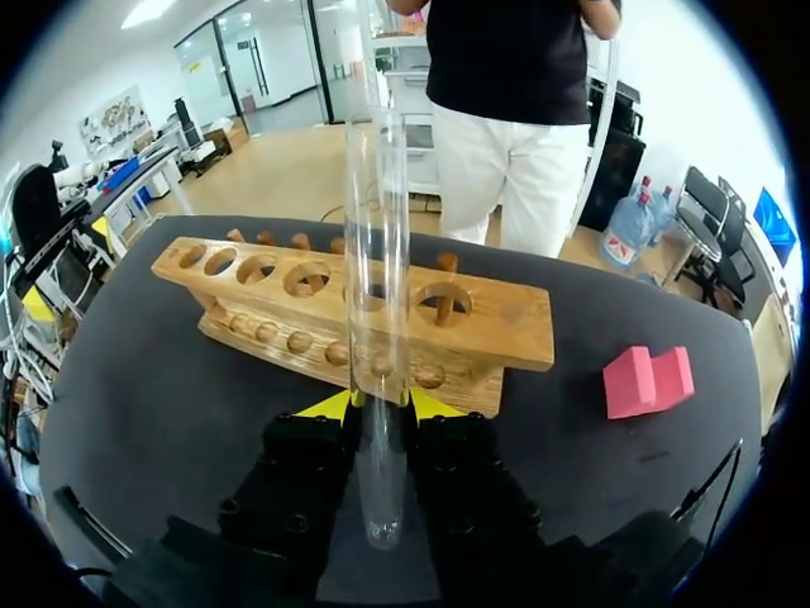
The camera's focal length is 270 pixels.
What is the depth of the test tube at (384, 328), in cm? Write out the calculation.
Actual span ≈ 2.0 cm
Endpoints: (348, 328), (406, 328)
Span in pixels = 406 − 348 = 58 px
Depth = focal length × actual span / span in pixels = 270 × 2.0 / 58 = 9.3 cm
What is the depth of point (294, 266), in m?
0.12
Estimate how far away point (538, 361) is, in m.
0.08
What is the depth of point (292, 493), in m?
0.05
